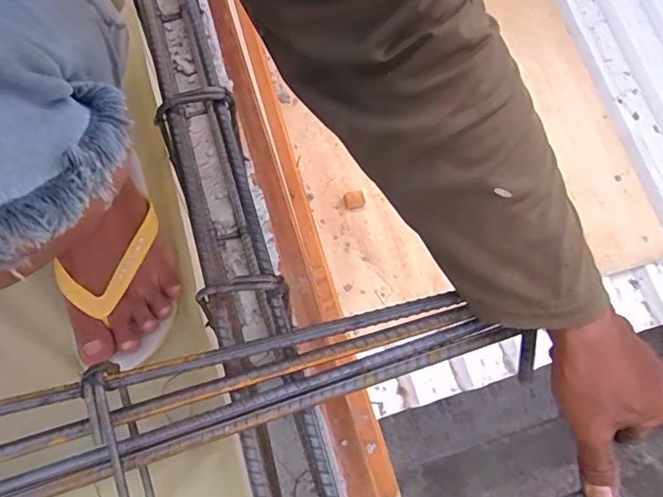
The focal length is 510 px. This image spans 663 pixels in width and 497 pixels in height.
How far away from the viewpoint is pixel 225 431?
1.265 ft

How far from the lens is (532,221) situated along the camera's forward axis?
0.313 m

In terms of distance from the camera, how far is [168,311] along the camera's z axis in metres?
0.479

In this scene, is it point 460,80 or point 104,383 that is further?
point 104,383

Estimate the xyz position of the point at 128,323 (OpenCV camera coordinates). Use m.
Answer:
(-0.187, 0.068, 0.470)

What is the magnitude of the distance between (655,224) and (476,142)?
5.844ft

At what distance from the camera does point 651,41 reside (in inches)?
83.33

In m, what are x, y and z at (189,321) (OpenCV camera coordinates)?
(-0.136, 0.069, 0.490)

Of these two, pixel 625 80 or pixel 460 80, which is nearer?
pixel 460 80

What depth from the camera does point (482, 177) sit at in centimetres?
31.0

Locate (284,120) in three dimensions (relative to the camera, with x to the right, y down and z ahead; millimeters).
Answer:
(-160, -436, 1693)

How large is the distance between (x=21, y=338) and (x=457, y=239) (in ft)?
1.361

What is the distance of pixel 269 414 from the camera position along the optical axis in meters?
0.387

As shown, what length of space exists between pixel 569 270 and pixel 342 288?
4.109ft

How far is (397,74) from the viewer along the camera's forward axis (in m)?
0.291

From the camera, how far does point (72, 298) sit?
462 mm

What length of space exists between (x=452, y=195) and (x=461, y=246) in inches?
1.60

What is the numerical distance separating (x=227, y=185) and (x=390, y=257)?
3.021 ft

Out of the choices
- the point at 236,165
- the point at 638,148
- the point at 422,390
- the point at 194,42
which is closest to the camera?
the point at 236,165

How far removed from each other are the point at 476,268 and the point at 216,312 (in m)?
0.210

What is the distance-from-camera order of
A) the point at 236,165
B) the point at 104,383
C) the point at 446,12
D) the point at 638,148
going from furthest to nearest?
the point at 638,148 > the point at 236,165 > the point at 104,383 > the point at 446,12

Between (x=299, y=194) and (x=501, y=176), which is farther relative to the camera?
(x=299, y=194)

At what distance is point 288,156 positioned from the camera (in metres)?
1.637
